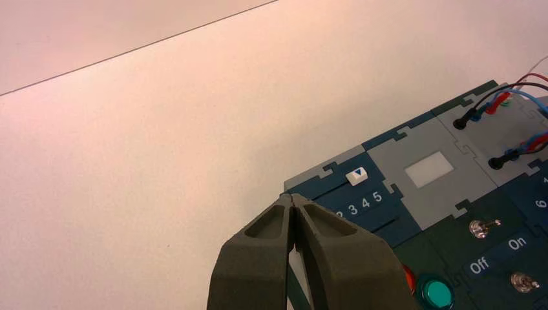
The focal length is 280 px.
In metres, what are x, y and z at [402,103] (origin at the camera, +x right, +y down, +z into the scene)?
(0.203, -0.083, 0.437)

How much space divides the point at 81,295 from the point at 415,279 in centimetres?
38.7

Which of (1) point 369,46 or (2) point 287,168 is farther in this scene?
(1) point 369,46

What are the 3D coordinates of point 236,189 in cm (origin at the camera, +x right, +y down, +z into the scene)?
(-5.1, 4.8, 39.3)

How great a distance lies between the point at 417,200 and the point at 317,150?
159 millimetres

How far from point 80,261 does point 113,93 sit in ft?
0.885

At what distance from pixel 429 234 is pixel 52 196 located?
1.615ft

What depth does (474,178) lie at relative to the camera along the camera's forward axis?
296 mm

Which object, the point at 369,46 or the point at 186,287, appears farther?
the point at 369,46

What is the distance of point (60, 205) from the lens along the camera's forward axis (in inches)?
15.57

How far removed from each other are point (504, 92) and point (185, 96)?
1.406ft

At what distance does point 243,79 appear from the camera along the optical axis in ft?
1.540

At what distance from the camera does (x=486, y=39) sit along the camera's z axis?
481mm

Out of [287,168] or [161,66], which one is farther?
[161,66]

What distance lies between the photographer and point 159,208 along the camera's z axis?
0.387m

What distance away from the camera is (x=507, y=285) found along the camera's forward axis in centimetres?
25.4

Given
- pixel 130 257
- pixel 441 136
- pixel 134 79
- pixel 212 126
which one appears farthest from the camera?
pixel 134 79

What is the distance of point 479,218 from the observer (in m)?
0.279

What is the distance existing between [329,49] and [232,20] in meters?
0.192

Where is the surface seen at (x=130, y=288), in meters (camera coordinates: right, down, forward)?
(-0.178, 0.167, 0.348)

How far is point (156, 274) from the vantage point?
353 mm

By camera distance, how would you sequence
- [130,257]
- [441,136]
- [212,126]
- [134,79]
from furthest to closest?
[134,79] → [212,126] → [130,257] → [441,136]

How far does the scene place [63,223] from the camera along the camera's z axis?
15.15 inches
